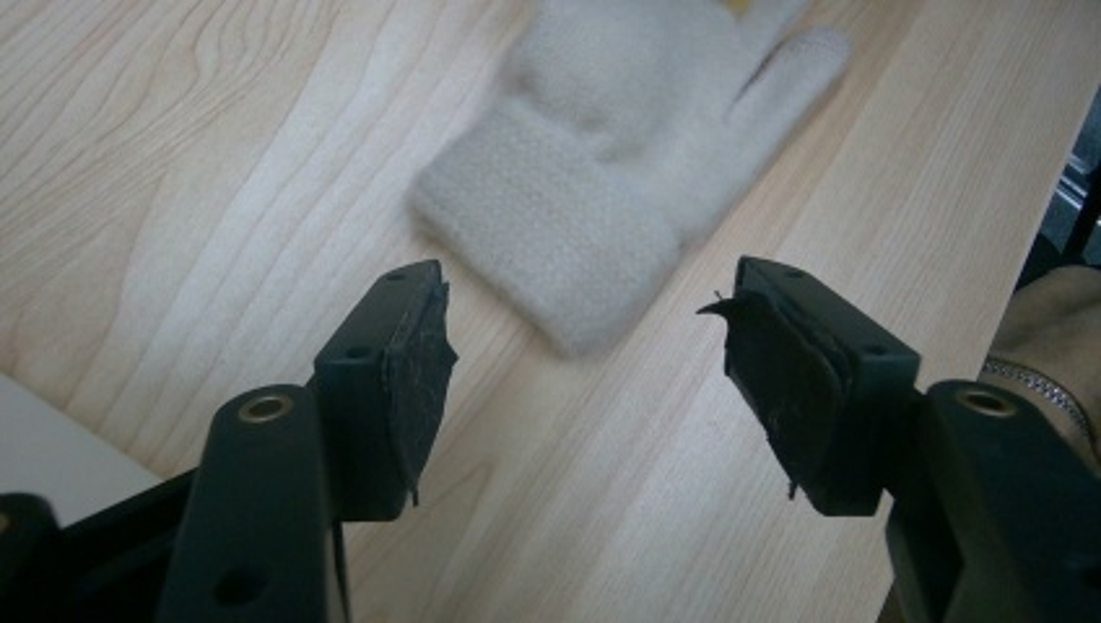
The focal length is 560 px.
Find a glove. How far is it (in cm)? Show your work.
Position in the image: (629, 136)
Edge pixels: (523, 39), (723, 212)
Size in pixels = sqrt((723 - 523)^2 + (212 - 39)^2) = 264 px
True size ≈ 8.6 cm
Depth = focal length * true size / size in pixels = 560 * 8.6 / 264 = 18.2 cm
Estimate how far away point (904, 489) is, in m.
0.073
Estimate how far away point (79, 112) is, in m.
0.173
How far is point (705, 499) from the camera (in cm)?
16.9
